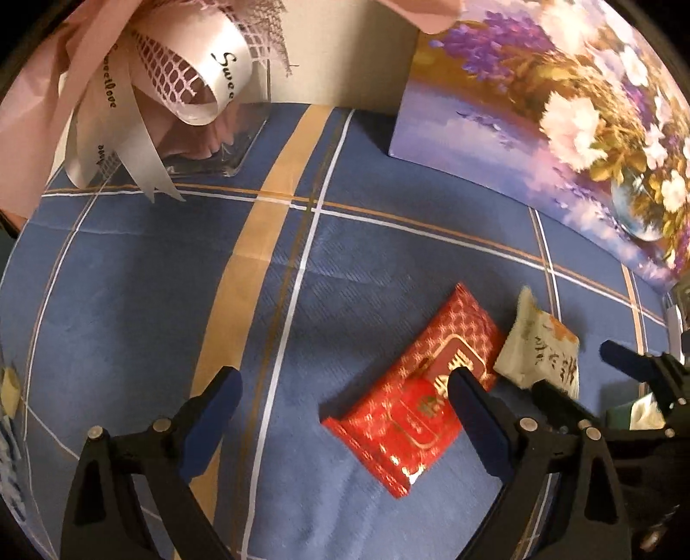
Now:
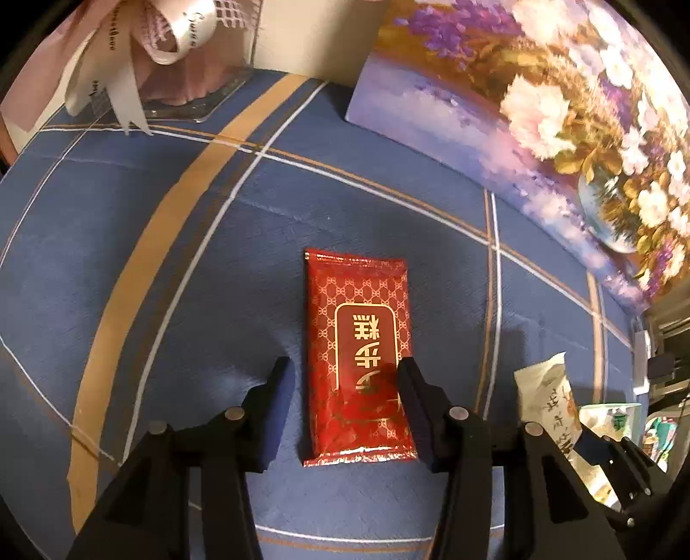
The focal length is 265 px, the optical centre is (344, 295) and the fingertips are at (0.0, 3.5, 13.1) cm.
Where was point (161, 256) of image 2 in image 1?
[241, 341]
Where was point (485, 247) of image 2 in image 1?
[542, 272]
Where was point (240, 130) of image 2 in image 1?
[284, 182]
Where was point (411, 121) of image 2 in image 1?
[455, 149]
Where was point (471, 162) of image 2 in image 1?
[515, 184]
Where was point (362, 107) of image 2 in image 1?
[406, 141]
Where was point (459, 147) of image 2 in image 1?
[503, 171]
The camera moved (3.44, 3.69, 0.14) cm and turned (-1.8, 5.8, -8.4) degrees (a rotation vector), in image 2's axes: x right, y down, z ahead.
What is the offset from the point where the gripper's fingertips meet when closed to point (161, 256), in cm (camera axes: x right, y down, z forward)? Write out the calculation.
Same point in image 1: (241, 341)
Lens distortion: too large to triangulate
Depth by eye ~ 12.6 cm
Right of the camera ~ -10.6 cm
Down from the camera ~ -2.3 cm
From the fingertips = (right, down, depth) - fingertips = (-10.6, -2.3, 12.6) - (0.0, 3.5, 13.1) = (-10.6, -5.8, -0.5) cm
Between the fingers? no
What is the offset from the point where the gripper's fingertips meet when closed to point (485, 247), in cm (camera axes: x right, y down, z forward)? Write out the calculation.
Same point in image 1: (542, 272)
Lens distortion: too large to triangulate
Depth by eye ~ 18.9 cm
Right of the camera ~ 11.4 cm
Down from the camera ~ -3.9 cm
From the fingertips = (right, down, depth) - fingertips = (11.4, -3.9, 18.9) - (0.0, 3.5, 13.1) = (11.4, -7.4, 5.8) cm
Between the fingers? no
